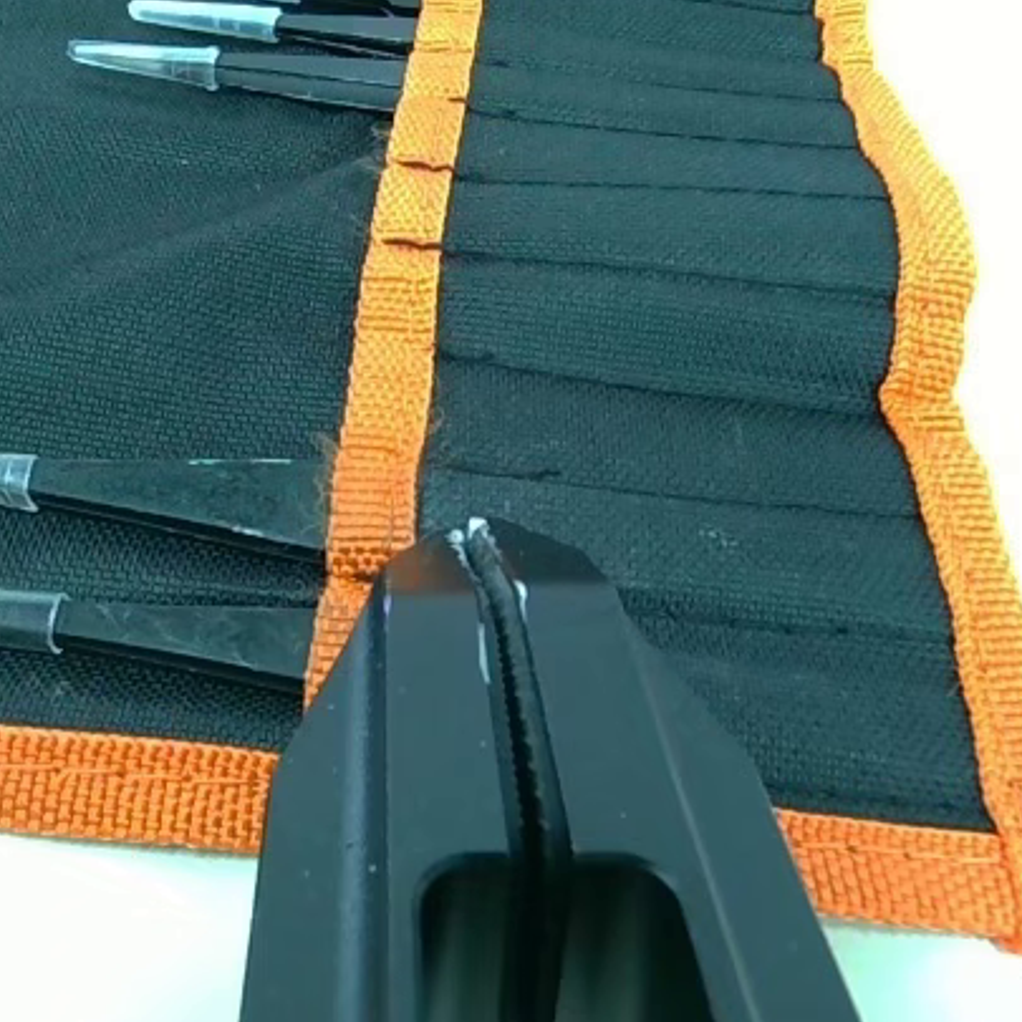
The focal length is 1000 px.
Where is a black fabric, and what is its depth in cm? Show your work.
Pixel: (667, 268)
Opposite edges: (435, 408), (891, 334)
Size in pixels = √((891 - 435)² + (408 - 334)²) = 462 px
Real size ≈ 5.7 cm
Depth = focal length · real size / size in pixels = 1000 · 5.7 / 462 = 12.3 cm
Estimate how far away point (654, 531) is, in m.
0.109
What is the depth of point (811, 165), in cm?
14.2
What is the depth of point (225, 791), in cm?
9.4
